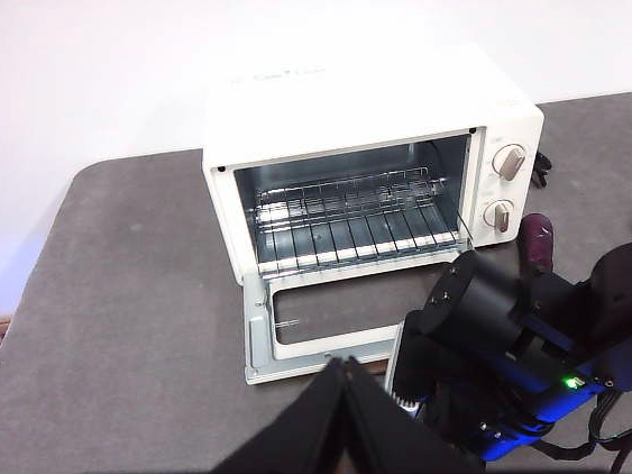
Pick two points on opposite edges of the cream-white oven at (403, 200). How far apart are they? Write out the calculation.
Actual size ≈ 35.3 cm
Edges: (223, 234), (529, 177)
Apparent size = √((529 - 223)² + (234 - 177)²) = 311 px
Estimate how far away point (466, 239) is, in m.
0.642
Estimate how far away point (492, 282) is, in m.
0.300
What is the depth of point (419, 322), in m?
0.337
